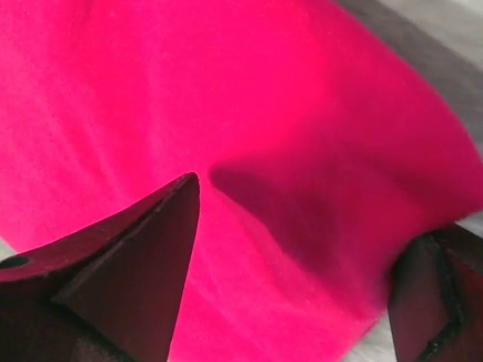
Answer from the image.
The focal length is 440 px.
the pink cloth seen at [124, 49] lateral offset from jaws: Left: 59 mm
end effector to the pink cloth axial: 44 mm
